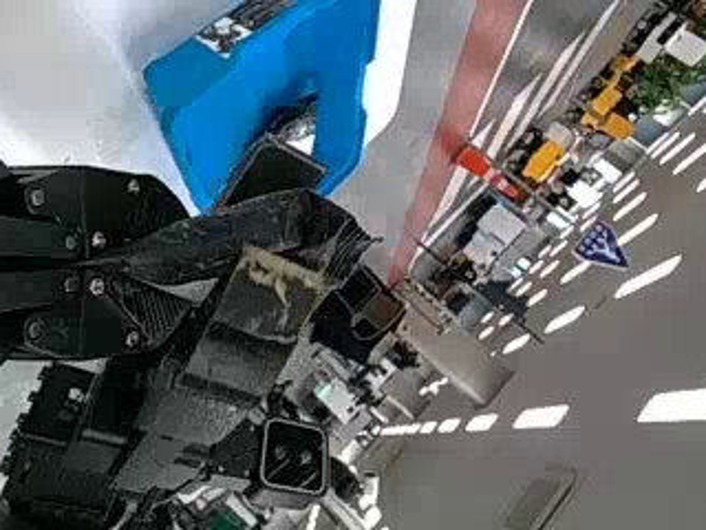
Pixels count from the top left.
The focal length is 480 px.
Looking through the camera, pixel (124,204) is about 6.0 inches away.
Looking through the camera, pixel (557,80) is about 244.4 inches away.
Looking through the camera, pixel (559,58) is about 216.5 inches away.
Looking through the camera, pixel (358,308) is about 168.4 inches away.
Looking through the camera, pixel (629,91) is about 351.6 inches away.
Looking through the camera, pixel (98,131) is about 15.2 inches away.
